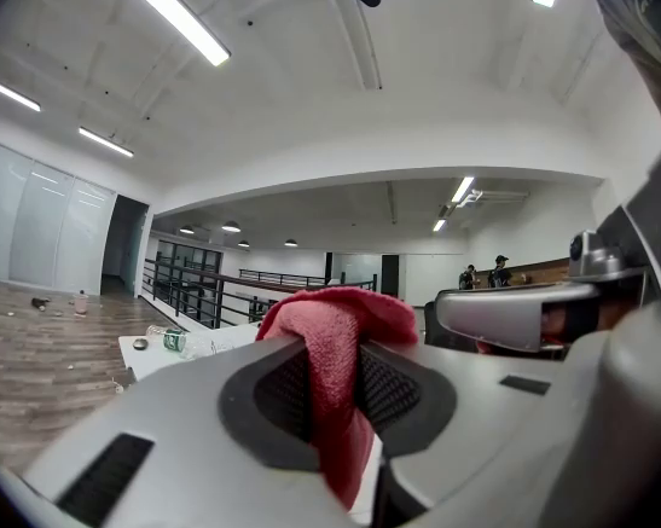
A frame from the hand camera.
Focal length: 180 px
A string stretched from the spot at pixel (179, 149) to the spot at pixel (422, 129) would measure 4.7 metres.
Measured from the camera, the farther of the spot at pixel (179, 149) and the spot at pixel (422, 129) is the spot at pixel (179, 149).
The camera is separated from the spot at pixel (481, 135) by 1.2 metres.
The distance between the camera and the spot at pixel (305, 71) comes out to 1.5 metres.
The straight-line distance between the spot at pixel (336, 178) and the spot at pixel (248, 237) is 4.9 metres.
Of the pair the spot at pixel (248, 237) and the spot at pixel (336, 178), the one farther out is the spot at pixel (248, 237).
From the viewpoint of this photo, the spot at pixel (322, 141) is 1.8 metres away.
